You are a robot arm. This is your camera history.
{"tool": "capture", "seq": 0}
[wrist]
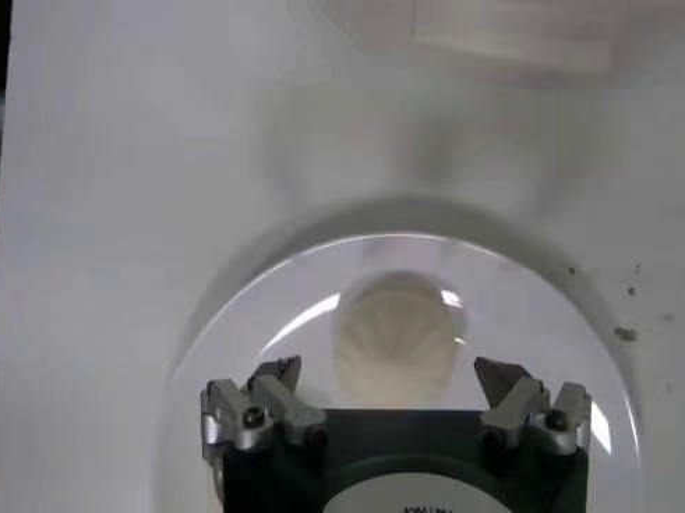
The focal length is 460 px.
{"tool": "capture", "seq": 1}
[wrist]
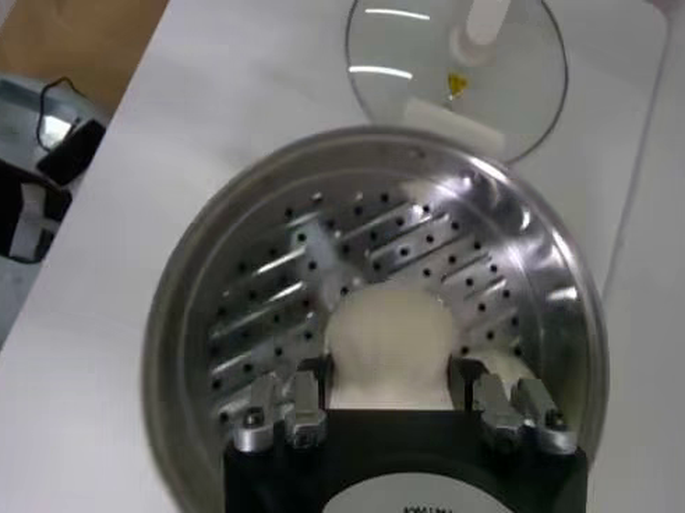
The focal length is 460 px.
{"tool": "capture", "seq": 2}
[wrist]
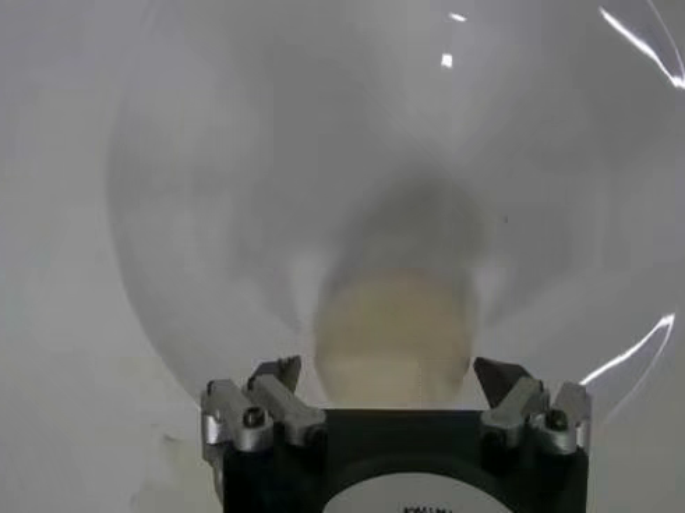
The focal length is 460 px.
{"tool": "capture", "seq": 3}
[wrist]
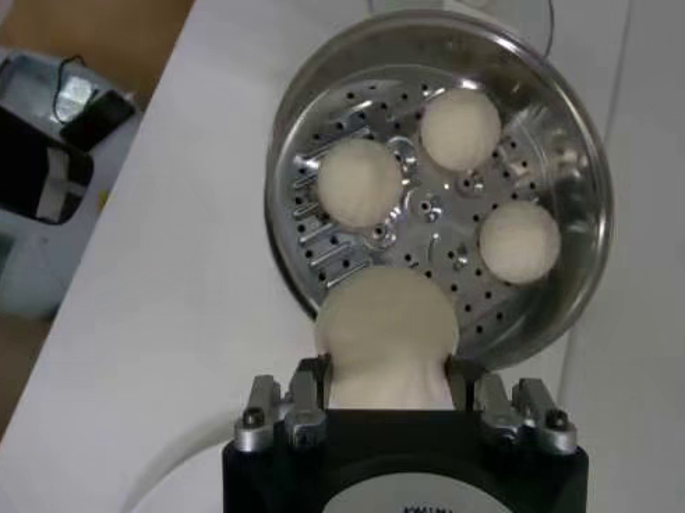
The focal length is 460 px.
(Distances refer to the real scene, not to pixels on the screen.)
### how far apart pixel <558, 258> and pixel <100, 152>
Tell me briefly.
The estimated distance from pixel <100, 152> to pixel <558, 258> is 98.1 centimetres.

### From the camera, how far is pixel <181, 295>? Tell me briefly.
Along the camera's viewing axis, pixel <181, 295> is 52.5 centimetres out.

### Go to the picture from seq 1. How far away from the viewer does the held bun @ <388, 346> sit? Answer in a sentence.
The estimated depth of the held bun @ <388, 346> from the camera is 22.5 centimetres.

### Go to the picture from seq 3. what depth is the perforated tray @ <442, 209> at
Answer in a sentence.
The camera is separated from the perforated tray @ <442, 209> by 43.2 centimetres.

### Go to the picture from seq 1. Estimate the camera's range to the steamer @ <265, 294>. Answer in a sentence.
The distance from the camera to the steamer @ <265, 294> is 34.9 centimetres.

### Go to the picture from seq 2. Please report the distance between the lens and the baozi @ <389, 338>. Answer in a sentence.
In camera coordinates, the baozi @ <389, 338> has a depth of 25.3 centimetres.

